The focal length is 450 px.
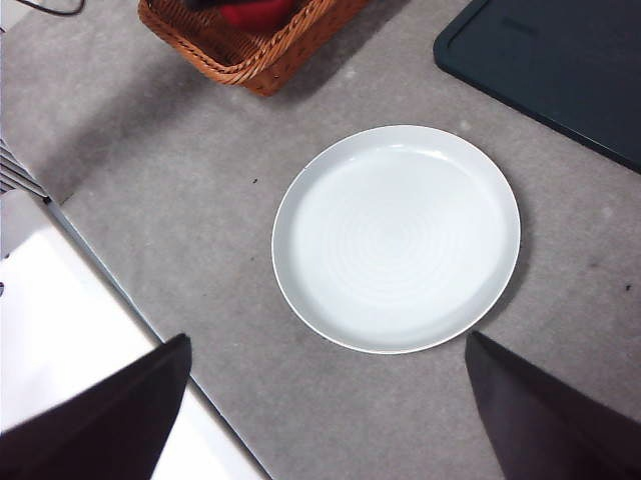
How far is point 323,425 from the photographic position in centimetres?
31.6

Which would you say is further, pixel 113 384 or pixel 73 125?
pixel 73 125

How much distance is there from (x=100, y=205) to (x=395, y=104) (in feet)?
1.000

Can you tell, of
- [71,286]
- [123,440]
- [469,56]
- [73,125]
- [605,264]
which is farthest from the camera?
[73,125]

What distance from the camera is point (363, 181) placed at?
377 millimetres

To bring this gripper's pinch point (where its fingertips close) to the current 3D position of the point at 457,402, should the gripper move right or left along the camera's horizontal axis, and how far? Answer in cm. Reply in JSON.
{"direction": "right", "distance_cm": 8.4}

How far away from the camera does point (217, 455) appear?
1.080 ft

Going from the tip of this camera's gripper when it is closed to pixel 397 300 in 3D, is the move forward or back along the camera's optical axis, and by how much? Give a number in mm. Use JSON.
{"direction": "forward", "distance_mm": 209}

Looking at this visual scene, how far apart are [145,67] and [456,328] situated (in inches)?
17.57

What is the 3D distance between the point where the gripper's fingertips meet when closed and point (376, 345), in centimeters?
20.3

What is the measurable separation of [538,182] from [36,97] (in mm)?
573

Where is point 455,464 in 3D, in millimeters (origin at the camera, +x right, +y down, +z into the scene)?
(80, 142, 286)

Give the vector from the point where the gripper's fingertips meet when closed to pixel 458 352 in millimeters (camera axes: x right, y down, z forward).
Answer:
(88, 49, 187)

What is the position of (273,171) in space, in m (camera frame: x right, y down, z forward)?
(-0.050, -0.062, 0.413)

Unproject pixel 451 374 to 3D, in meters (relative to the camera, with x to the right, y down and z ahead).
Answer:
(0.083, 0.092, 0.306)

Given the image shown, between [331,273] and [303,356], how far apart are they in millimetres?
66

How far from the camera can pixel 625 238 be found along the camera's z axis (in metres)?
0.309

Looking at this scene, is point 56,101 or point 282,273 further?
point 56,101

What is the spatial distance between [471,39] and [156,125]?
0.322 meters

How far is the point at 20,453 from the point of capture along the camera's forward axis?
70 mm

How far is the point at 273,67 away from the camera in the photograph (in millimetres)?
415

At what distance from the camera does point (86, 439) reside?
78 mm

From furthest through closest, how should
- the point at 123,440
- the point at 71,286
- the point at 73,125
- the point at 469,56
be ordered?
the point at 73,125 > the point at 71,286 > the point at 469,56 > the point at 123,440

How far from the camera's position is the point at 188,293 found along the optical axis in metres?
0.387

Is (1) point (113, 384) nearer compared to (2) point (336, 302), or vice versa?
(1) point (113, 384)

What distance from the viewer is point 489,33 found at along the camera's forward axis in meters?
0.400

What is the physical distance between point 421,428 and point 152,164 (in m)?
0.349
